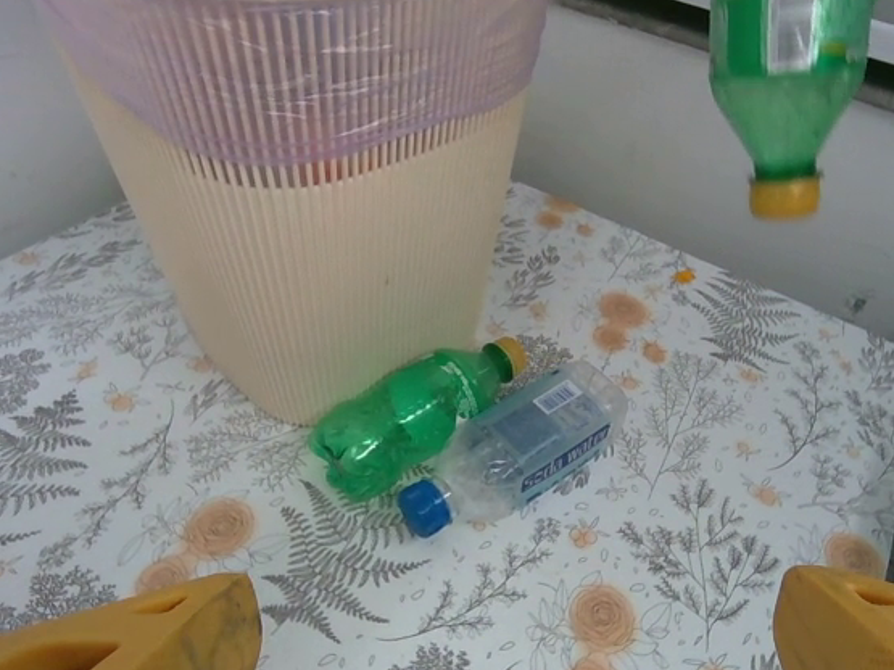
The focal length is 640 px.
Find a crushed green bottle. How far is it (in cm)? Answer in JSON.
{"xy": [411, 430], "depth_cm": 39.3}
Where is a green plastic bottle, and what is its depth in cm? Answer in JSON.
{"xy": [790, 60], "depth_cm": 23.8}
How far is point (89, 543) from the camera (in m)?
0.370
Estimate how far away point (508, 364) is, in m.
0.452
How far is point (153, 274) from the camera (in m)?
0.530
